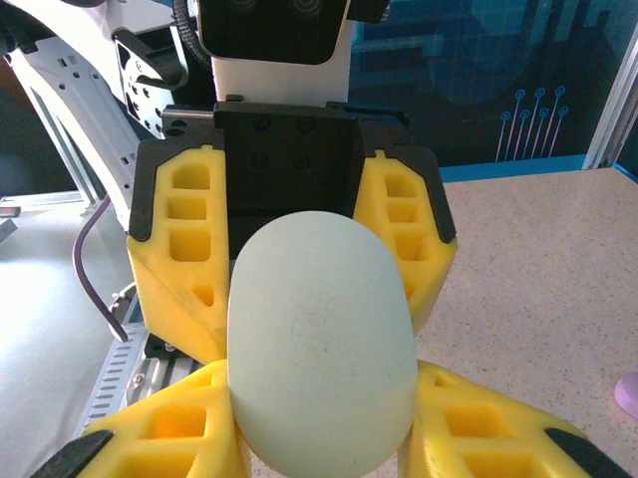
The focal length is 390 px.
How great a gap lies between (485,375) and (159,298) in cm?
41.3

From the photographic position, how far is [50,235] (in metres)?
0.70

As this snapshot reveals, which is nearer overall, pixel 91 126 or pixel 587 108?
pixel 91 126

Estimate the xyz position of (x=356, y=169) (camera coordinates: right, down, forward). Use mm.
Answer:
(13, -27, 144)

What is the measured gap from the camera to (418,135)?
2.491 ft

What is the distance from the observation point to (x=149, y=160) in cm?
11.5

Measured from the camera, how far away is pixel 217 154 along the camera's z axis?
121 millimetres

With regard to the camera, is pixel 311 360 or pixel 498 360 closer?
pixel 311 360

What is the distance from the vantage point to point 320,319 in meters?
0.08

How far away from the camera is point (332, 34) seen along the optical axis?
11.6 centimetres

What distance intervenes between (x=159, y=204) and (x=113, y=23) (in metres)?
0.22

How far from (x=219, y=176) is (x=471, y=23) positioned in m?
0.69

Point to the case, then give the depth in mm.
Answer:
(321, 344), 80 mm

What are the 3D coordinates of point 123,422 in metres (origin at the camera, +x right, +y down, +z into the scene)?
(-0.033, 0.030, 0.065)

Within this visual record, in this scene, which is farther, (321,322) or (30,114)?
(30,114)

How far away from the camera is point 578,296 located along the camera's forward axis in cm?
50.0

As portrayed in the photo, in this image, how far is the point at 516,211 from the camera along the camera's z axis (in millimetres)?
650

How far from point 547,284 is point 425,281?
495mm
